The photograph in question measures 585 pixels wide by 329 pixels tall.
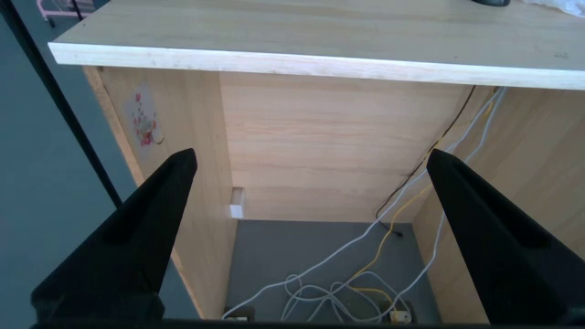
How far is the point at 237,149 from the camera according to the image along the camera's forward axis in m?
1.00

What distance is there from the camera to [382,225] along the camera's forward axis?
1.29 meters

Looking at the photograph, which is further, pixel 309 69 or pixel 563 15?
pixel 563 15

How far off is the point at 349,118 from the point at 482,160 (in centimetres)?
40.6

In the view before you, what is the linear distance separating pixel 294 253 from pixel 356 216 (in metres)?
0.30

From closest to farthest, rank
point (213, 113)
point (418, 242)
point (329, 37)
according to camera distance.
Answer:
1. point (329, 37)
2. point (213, 113)
3. point (418, 242)

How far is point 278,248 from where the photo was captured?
1215mm

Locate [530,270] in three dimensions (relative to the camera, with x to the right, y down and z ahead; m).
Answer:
(0.060, 0.025, 0.077)

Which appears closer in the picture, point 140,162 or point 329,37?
point 329,37

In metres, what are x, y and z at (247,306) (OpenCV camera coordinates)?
(-0.164, 0.476, 1.068)

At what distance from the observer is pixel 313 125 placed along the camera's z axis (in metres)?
0.94

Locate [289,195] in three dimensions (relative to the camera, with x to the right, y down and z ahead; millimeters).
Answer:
(-17, 91, 1176)

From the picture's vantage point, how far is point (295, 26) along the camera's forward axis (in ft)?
0.93

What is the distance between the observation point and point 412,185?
3.729 ft

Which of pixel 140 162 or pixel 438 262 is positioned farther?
pixel 438 262

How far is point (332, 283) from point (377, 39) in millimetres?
1016

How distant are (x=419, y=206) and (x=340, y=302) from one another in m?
0.49

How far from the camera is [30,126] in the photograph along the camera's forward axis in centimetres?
147.0

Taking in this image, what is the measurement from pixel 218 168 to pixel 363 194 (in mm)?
583

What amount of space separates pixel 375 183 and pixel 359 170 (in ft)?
0.32

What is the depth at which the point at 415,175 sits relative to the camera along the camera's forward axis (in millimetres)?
1099

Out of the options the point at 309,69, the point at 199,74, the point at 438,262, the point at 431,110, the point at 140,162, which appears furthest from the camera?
the point at 438,262

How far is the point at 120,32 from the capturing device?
0.25 meters
